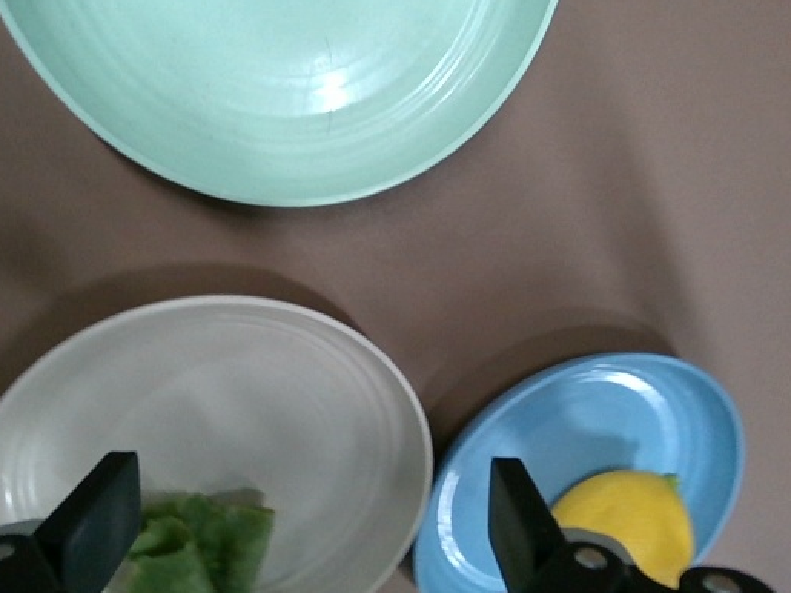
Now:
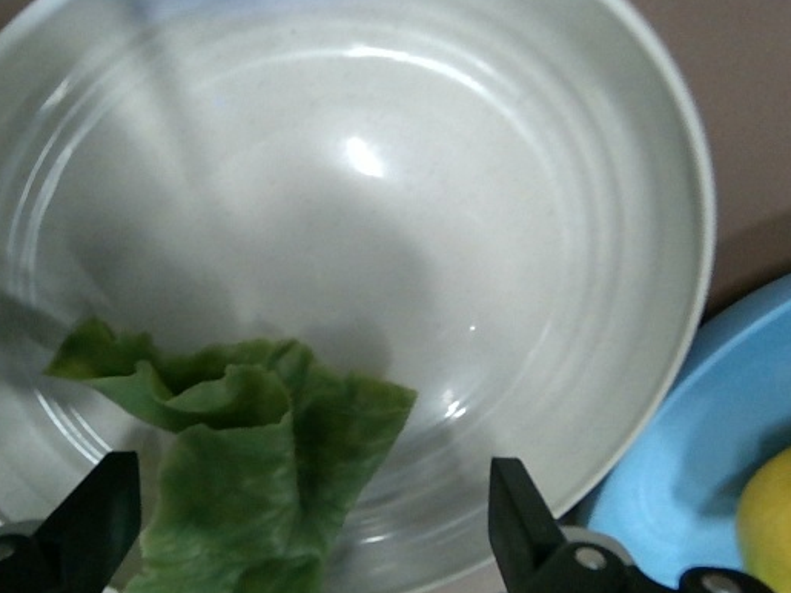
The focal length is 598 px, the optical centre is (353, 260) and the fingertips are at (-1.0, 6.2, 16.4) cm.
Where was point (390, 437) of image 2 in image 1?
[262, 543]
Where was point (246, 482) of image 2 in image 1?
[175, 587]
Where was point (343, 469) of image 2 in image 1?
[239, 566]
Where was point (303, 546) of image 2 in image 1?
out of view
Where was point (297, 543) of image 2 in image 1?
out of view
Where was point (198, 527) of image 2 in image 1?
out of view
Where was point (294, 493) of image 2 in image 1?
[207, 587]
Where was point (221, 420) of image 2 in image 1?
[154, 552]
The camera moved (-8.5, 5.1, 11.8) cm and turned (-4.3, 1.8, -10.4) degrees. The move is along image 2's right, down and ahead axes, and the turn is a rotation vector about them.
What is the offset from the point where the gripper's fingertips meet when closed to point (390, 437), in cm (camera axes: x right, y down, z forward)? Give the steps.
Match in image 1: (262, 543)
Lens distortion: small
Corrected for the turn = (262, 543) rotated by (4.3, -1.8, 10.4) degrees = (201, 470)
Parallax in x = 201 - 390 = -189 px
Pixels from centre = 201 - 353 = -152 px
Depth = (focal length × move right - pixels from centre × move ahead) / parallax = (598 × (-8.5) - (-152) × 11.8) / (-189) = (-5083 - (-1793.6)) / (-189) = -3289.4 / (-189) = 17.4 cm
Right of the camera = (x - centre x) × depth / focal length = (390 - 353) × 17.4 / 598 = 1.1 cm
Down from the camera = (y - centre y) × depth / focal length = (437 - 260) × 17.4 / 598 = 5.2 cm
Offset = (right, down, depth) - fingertips = (1.1, 5.2, 17.4) - (-1.0, 6.2, 16.4) = (2.1, -1.0, 1.0) cm
Between the fingers? maybe
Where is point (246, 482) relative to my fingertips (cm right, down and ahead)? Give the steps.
Match in image 1: (175, 587)
Lens distortion: small
Corrected for the turn = (175, 587) rotated by (4.3, -1.8, 10.4) degrees = (110, 497)
Parallax in x = 110 - 246 = -136 px
Pixels from centre = 110 - 353 = -243 px
Depth = (focal length × move right - pixels from centre × move ahead) / parallax = (598 × (-8.5) - (-243) × 11.8) / (-136) = (-5083 - (-2867.4)) / (-136) = -2215.6 / (-136) = 16.3 cm
Right of the camera = (x - centre x) × depth / focal length = (246 - 353) × 16.3 / 598 = -2.9 cm
Down from the camera = (y - centre y) × depth / focal length = (482 - 260) × 16.3 / 598 = 6.1 cm
Offset = (right, down, depth) - fingertips = (-2.9, 6.1, 16.3) - (-1.0, 6.2, 16.4) = (-1.9, -0.1, -0.1) cm
Between the fingers? yes
